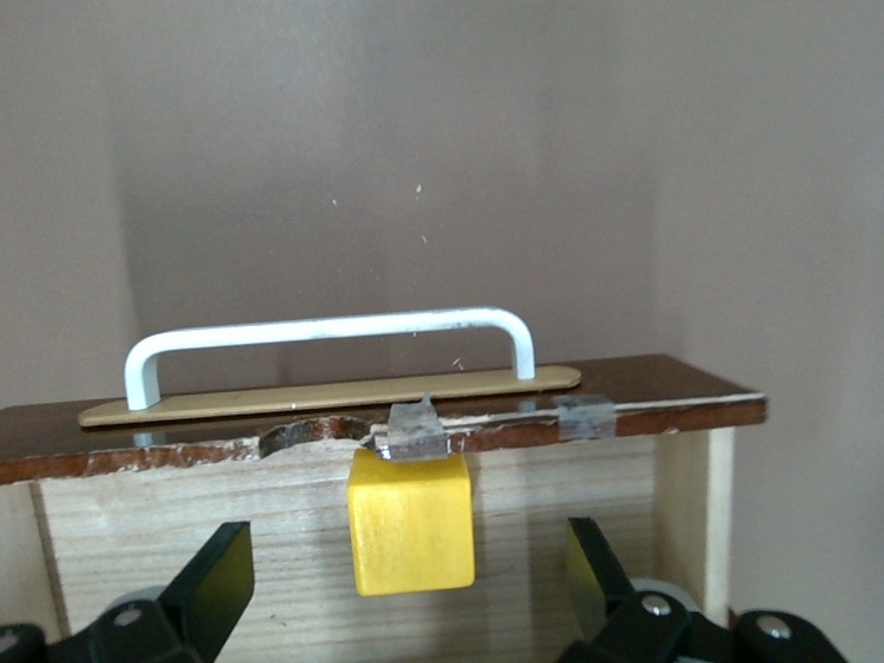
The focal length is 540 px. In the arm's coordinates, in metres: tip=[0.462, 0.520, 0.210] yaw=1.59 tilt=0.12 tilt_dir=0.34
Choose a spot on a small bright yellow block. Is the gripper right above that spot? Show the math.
Small bright yellow block: at (409, 507)
Spot straight below the gripper: (412, 463)
Gap right in the picture ≈ -0.001 m
Gap up in the picture ≈ -0.015 m
Picture right, in the arm's axes = (cos(yaw), sin(yaw)) = (cos(1.59), sin(1.59)) = (-0.019, 1.000)
Picture up, in the arm's axes = (-sin(yaw), cos(yaw)) = (-1.000, -0.019)
Move = gap right × picture right + gap up × picture up = -0.001 × (-0.019, 1.000) + (-0.015) × (-1.000, -0.019) = (0.015, -0.001) m
Target = tip + move = (0.462, 0.520) + (0.015, -0.001) = (0.477, 0.519) m
Distance to move = √(0.015² + (-0.001)²) = 0.015 m
Lined up (within 0.02 m)? 0.015 < 0.02, so yes
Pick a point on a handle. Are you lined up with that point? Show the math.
Handle: at (142, 386)
Spot straight below the gripper: (412, 463)
Gap right in the picture ≈ -0.107 m
Gap up in the picture ≈ 0.028 m
Picture right, in the arm's axes = (cos(yaw), sin(yaw)) = (cos(1.59), sin(1.59)) = (-0.019, 1.000)
Picture up, in the arm's axes = (-sin(yaw), cos(yaw)) = (-1.000, -0.019)
Move = gap right × picture right + gap up × picture up = -0.107 × (-0.019, 1.000) + 0.028 × (-1.000, -0.019) = (-0.026, -0.108) m
Target = tip + move = (0.462, 0.520) + (-0.026, -0.108) = (0.436, 0.412) m
Distance to move = √((-0.026)² + (-0.108)²) = 0.111 m
Lined up (within 0.02 m)? 0.111 ≥ 0.02, so no
